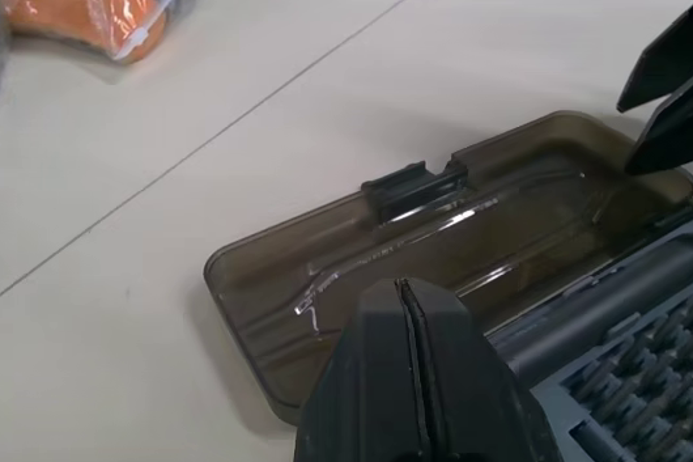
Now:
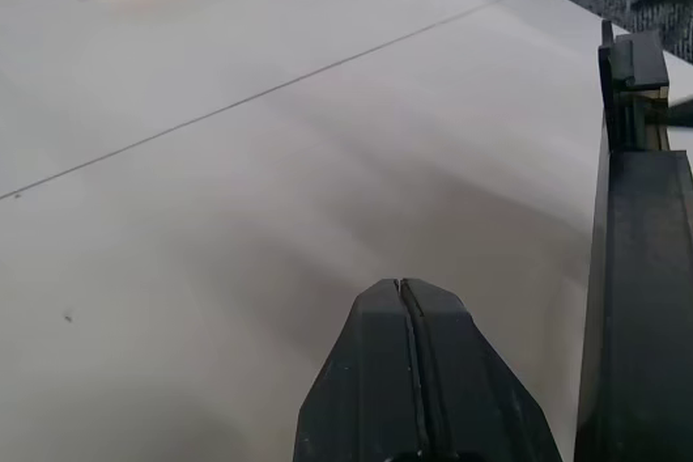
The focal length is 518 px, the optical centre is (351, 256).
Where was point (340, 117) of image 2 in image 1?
[312, 109]
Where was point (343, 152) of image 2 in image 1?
[313, 137]
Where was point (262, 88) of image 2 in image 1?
[249, 107]
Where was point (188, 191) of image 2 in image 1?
[196, 199]
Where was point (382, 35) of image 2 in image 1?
[354, 25]
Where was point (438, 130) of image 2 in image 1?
[400, 92]
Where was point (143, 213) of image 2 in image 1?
[166, 222]
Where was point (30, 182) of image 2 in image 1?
[95, 221]
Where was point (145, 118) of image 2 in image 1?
[164, 157]
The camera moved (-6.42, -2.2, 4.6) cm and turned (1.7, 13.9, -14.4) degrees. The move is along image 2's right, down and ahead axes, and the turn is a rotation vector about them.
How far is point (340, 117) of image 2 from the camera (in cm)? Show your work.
Same point in image 1: (312, 109)
Lens distortion: small
With the camera's turn undone = (312, 109) rotated by (-1.7, -13.9, 14.4) degrees = (221, 99)
Shift in x = 221 − 340 = -119 px
Pixels from centre = 221 − 351 = -130 px
Depth = (focal length × move right − pixels from centre × move ahead) ÷ shift = (518 × (-6.42) − (-130) × 4.6) ÷ (-119) = (-3325.56 − (-598)) ÷ (-119) = -2727.56 ÷ (-119) = 22.9 cm
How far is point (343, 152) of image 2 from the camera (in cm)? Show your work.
Same point in image 1: (313, 137)
Lens distortion: small
With the camera's turn undone = (313, 137) rotated by (-1.7, -13.9, 14.4) degrees = (215, 126)
Shift in x = 215 − 343 = -128 px
Pixels from centre = 215 − 351 = -136 px
Depth = (focal length × move right − pixels from centre × move ahead) ÷ shift = (518 × (-6.42) − (-136) × 4.6) ÷ (-128) = (-3325.56 − (-625.6)) ÷ (-128) = -2699.96 ÷ (-128) = 21.1 cm
